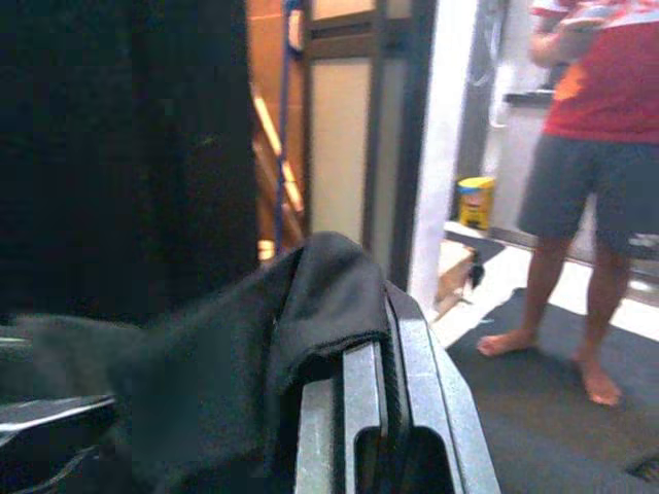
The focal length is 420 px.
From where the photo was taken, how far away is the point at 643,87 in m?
0.946

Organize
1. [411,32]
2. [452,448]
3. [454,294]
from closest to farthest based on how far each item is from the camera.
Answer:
1. [452,448]
2. [411,32]
3. [454,294]

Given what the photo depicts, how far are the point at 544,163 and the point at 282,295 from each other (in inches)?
47.54

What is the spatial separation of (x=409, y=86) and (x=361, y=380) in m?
1.020

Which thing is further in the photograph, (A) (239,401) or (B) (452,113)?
(B) (452,113)

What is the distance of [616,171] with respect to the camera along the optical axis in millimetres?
1017

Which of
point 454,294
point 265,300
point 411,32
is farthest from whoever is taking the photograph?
point 454,294

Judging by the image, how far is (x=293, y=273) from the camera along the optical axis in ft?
0.325

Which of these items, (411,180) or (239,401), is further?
(411,180)

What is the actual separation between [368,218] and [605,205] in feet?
2.007

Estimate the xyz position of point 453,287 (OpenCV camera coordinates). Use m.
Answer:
(0.448, 0.162, 1.504)

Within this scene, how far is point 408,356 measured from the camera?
0.251 feet

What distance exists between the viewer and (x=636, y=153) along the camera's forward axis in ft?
3.238

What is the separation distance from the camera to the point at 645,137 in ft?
3.192

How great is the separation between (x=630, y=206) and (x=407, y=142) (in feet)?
1.872

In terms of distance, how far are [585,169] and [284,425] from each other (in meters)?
1.208

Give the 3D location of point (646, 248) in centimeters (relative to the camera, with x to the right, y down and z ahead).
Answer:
(78.7, 1.4, 102.9)

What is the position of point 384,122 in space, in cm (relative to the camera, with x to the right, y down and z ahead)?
(13.3, -29.3, 101.4)

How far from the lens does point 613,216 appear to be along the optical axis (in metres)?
1.049

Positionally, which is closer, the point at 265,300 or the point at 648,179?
the point at 265,300

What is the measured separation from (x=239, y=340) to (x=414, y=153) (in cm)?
103.9

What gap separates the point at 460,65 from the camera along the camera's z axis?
1114mm

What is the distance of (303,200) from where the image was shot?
1209 millimetres
